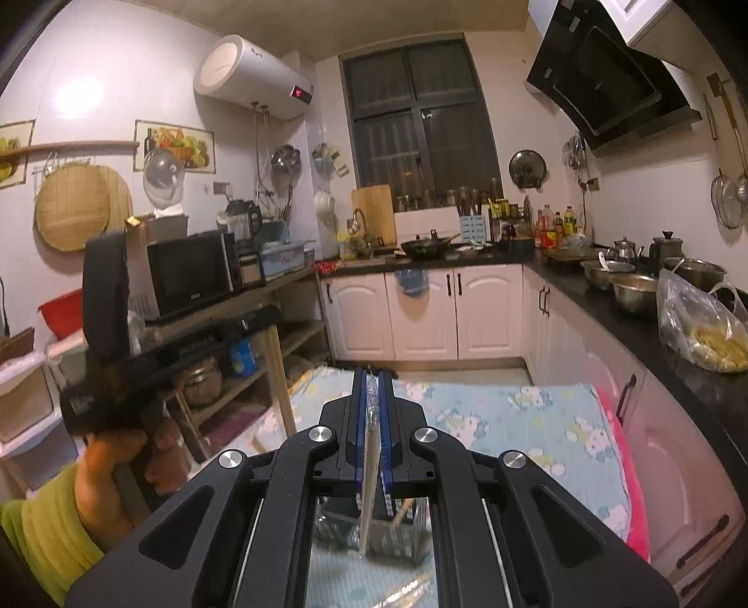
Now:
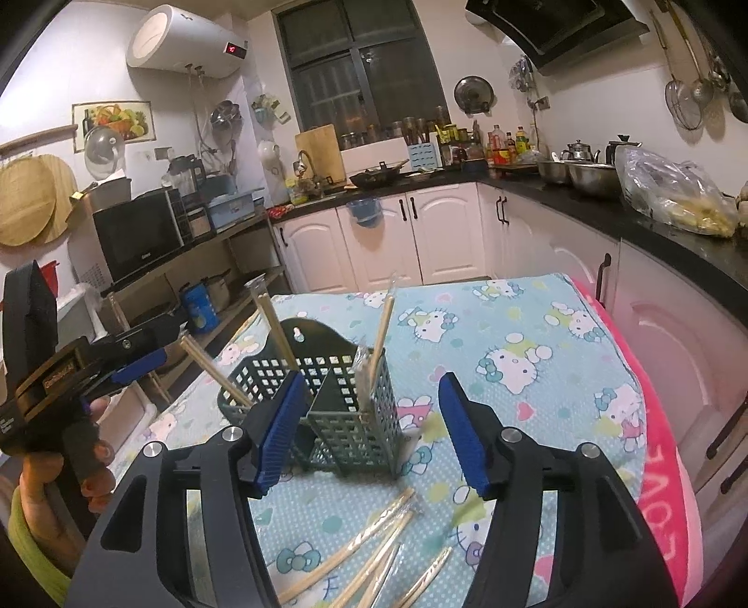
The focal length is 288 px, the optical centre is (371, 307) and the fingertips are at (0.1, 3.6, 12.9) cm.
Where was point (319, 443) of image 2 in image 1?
[355, 527]
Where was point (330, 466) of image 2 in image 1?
[362, 548]
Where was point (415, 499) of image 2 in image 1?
[428, 583]
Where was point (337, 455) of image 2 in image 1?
[371, 542]
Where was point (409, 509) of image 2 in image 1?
[423, 589]
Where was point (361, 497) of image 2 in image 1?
[384, 576]
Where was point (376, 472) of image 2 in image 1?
[400, 559]
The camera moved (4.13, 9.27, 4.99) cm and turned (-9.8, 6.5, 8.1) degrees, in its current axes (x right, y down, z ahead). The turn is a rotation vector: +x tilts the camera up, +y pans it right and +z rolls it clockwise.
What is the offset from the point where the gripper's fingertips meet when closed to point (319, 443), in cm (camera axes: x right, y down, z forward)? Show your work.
Match in image 1: (355, 527)
Lens distortion: too large to triangulate
Depth by eye ≈ 25.7 cm
Right of the camera ≈ -5.1 cm
Down from the camera ≈ 13.4 cm
From the fingertips = (right, down, depth) - fingertips = (-5.1, 13.4, 25.7) - (0.1, 3.6, 12.9) = (-5.2, 9.8, 12.8) cm
Is that point where the fingertips would close? no
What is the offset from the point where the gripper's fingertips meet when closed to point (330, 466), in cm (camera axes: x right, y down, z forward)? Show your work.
Match in image 1: (362, 548)
Lens distortion: too large to triangulate
Depth by eye ≈ 28.0 cm
Right of the camera ≈ -4.6 cm
Down from the camera ≈ 17.5 cm
From the fingertips = (right, down, depth) - fingertips = (-4.6, 17.5, 28.0) - (0.1, 3.6, 12.9) = (-4.7, 13.9, 15.1) cm
Is that point where the fingertips would close? no
